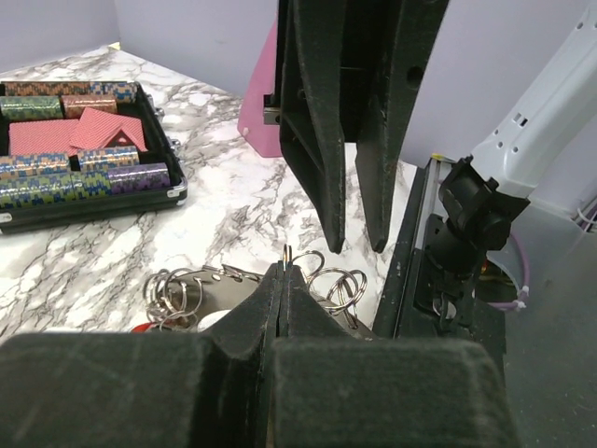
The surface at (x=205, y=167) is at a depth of 21.5 inches.
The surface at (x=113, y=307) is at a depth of 13.8 inches.
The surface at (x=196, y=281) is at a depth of 15.1 inches.
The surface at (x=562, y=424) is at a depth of 14.3 inches.
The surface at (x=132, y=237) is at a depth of 16.5 inches.
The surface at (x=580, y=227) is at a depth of 25.9 inches.
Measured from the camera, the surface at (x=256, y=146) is 23.9 inches away.
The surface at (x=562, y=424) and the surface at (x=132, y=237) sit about 19.5 inches from each other.
